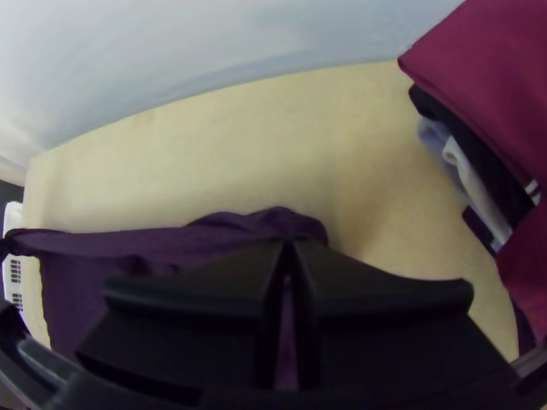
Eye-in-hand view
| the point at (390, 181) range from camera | 18cm |
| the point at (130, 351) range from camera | 3cm |
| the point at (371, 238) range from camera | 18cm |
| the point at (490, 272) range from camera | 14cm |
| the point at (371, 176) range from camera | 18cm |
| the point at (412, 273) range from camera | 16cm |
